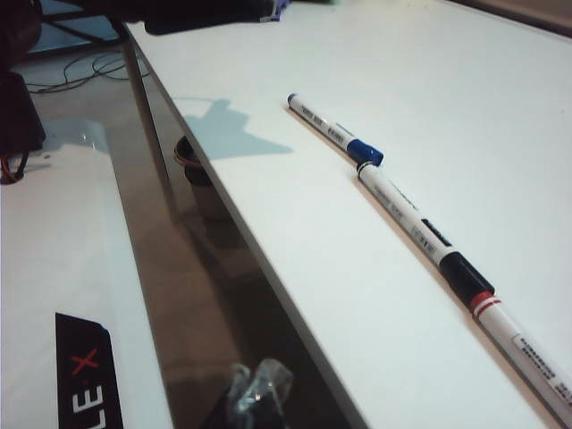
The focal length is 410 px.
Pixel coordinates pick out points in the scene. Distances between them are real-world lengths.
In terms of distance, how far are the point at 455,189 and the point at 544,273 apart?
9.2cm

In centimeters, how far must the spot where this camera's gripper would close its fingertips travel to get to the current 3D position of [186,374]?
105.5

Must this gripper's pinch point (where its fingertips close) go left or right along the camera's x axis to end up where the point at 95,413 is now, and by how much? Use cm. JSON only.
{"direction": "left", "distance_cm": 8.4}

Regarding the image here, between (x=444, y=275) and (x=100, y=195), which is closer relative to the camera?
(x=444, y=275)

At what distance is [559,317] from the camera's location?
8.96 inches

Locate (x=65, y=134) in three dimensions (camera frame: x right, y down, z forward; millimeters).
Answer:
(-223, -78, 405)

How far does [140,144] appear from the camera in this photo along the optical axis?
1.92m

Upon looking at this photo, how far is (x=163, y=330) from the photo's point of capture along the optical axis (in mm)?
1143

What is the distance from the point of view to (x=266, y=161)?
357 mm

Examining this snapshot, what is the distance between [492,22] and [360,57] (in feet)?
0.90

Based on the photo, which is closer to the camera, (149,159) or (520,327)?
(520,327)

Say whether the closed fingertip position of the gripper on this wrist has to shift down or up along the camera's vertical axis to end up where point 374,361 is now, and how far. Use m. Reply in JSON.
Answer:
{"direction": "down", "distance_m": 0.039}

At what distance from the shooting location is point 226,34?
2.105ft

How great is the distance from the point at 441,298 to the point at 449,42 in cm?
47.8

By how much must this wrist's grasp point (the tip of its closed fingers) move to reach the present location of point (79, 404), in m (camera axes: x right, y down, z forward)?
(-0.093, 0.055, 0.100)

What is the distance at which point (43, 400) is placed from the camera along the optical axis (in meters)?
0.20

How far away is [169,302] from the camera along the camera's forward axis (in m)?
1.21

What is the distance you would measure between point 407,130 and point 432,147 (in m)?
0.04

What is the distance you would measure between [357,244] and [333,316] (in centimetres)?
6.2

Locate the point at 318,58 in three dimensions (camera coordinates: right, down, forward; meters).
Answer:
(0.037, -0.209, 0.550)

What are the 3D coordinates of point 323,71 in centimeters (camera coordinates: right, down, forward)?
(4.2, -18.0, 51.6)

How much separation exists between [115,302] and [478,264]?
0.742 ft

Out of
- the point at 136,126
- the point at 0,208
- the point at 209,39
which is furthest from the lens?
the point at 136,126

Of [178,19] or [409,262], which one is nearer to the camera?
[409,262]

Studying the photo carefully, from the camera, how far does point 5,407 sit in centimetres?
19.4

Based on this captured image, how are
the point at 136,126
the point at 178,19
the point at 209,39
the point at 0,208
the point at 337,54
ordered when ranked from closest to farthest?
the point at 178,19 → the point at 0,208 → the point at 337,54 → the point at 209,39 → the point at 136,126

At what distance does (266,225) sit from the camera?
0.29 meters
